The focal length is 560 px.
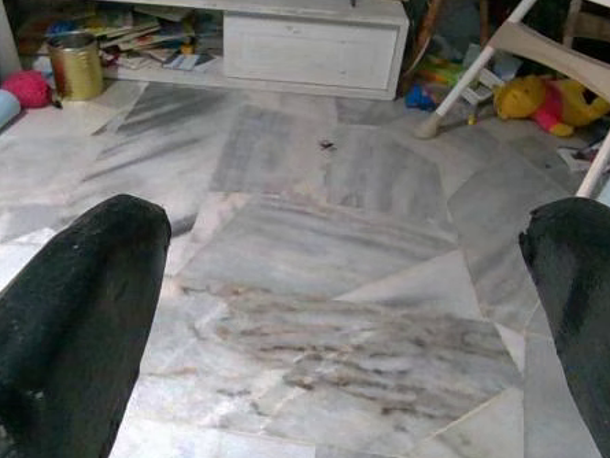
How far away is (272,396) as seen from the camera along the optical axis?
3.035 ft

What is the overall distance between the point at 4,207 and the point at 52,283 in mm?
1298

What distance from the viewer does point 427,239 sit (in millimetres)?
1237

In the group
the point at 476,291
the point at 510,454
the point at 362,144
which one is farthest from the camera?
the point at 362,144

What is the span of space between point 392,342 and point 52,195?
809 millimetres

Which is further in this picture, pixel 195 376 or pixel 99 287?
pixel 195 376

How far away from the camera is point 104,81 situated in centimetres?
165.0

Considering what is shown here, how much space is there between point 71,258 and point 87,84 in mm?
1658

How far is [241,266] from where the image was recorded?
1.131 m

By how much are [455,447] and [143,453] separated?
0.473m

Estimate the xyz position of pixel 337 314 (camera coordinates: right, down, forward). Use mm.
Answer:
(61, 158, 1059)

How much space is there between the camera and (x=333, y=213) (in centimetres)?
127.5

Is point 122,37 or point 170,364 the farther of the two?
point 122,37

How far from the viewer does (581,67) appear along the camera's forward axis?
1.249m

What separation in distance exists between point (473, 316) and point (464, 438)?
25.4 centimetres

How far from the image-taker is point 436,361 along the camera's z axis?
100.2 cm

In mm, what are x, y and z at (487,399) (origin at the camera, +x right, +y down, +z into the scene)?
(305, 284, 958)

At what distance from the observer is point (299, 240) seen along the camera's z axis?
47.24 inches

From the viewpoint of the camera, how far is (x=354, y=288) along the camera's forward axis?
1.112m

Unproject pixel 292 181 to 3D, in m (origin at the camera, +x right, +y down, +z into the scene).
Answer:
(-0.030, -0.116, 1.350)

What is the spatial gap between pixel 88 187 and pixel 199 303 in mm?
446

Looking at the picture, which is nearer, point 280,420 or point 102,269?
point 102,269

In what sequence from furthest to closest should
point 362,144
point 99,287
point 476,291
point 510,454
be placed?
point 362,144 > point 476,291 > point 510,454 > point 99,287
